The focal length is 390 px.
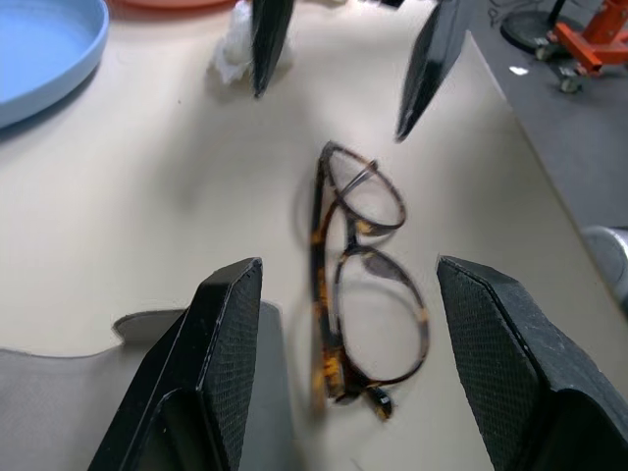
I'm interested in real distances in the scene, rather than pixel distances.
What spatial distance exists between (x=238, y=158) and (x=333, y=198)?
0.199ft

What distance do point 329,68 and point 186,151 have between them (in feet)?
0.407

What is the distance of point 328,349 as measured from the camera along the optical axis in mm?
150

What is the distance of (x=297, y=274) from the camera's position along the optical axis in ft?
0.577

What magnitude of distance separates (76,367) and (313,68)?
0.768 ft

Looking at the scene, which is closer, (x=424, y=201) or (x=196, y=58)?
(x=424, y=201)

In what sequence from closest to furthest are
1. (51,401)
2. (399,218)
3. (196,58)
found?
(51,401)
(399,218)
(196,58)

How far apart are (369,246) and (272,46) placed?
9.6 centimetres

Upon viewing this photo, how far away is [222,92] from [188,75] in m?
0.033

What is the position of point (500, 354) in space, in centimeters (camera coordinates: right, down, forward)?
(3.3, 2.1, 7.0)

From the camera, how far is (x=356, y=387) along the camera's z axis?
141mm

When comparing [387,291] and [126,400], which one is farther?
[387,291]

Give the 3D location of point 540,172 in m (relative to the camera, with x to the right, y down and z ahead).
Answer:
(0.129, -0.038, 0.223)

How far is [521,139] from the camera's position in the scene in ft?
0.788

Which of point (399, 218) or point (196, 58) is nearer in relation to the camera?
point (399, 218)

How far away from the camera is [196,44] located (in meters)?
0.292

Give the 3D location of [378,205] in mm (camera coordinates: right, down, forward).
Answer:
(32, -16, 201)

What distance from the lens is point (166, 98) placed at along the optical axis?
25.2 centimetres

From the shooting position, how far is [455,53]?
143 mm

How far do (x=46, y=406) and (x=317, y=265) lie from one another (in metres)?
0.117

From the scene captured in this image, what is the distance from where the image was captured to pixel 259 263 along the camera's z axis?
10.7cm

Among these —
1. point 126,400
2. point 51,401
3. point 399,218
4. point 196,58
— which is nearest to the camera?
point 126,400

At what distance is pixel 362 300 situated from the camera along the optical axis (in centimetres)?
16.9
